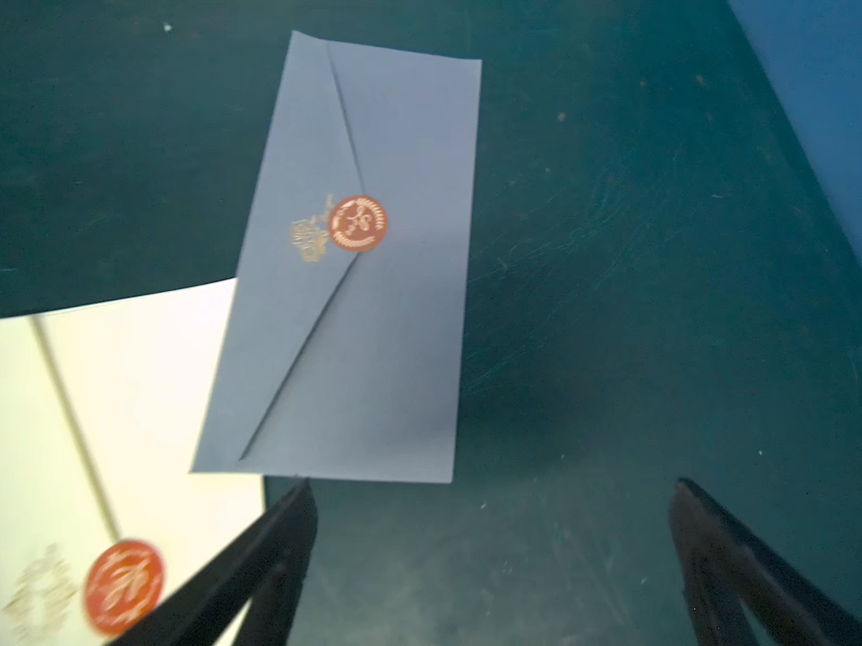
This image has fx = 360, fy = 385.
The red wax seal @ (127, 573): lateral and vertical shift needed to align the TCP? Round it. left 6in, then down 3in
How much more must the gripper move forward for its fingers to be level with the red wax seal @ (127, 573)? Round it. around 1in
For the cream envelope @ (95, 384), what's the left/right correction for the gripper? Round it. left 7in
Range to the cream envelope @ (95, 384)? Round it. around 7in
